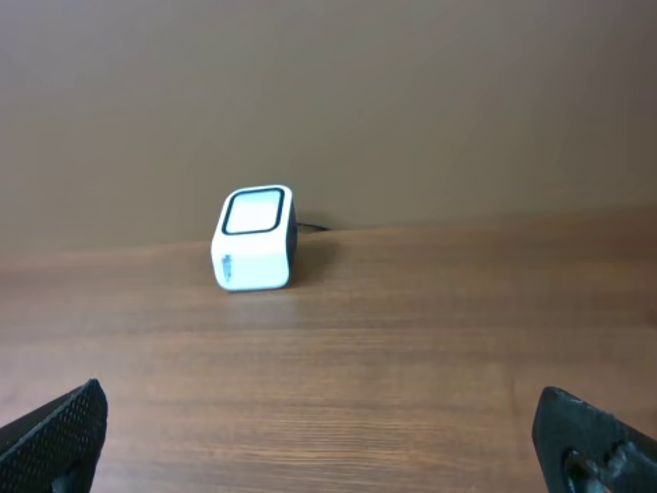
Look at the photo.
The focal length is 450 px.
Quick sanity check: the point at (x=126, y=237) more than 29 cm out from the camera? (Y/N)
Y

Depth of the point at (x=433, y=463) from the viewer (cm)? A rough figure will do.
Estimated at 28 cm.

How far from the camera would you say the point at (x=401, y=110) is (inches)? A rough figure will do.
Its depth is about 22 in.

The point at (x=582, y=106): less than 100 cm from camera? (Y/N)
Y

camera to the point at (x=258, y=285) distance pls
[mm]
511 mm.

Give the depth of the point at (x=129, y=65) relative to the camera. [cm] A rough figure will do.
57 cm or so.

